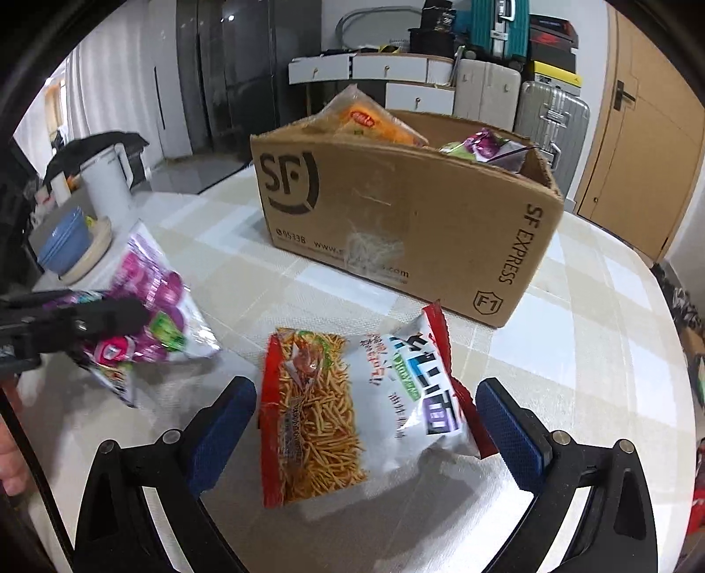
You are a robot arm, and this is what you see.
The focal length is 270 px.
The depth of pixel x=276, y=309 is 7.5 in.
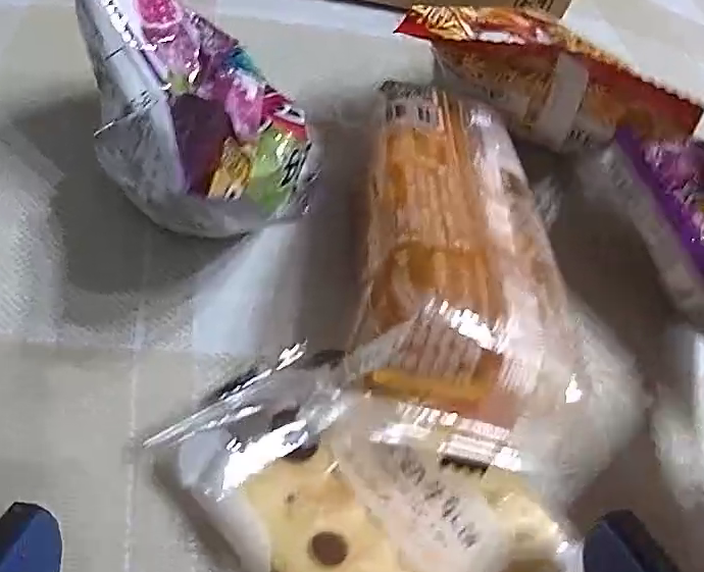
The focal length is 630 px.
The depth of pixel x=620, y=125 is 7.3 in.
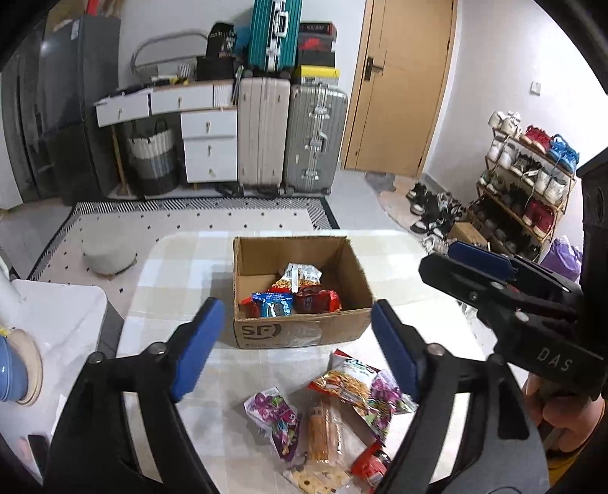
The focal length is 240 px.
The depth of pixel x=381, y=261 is 23.8 in.
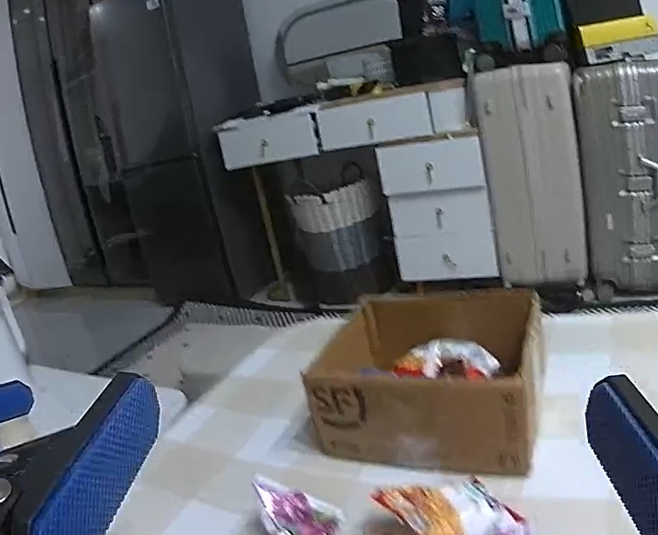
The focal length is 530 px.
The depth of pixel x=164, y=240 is 98.1 in.
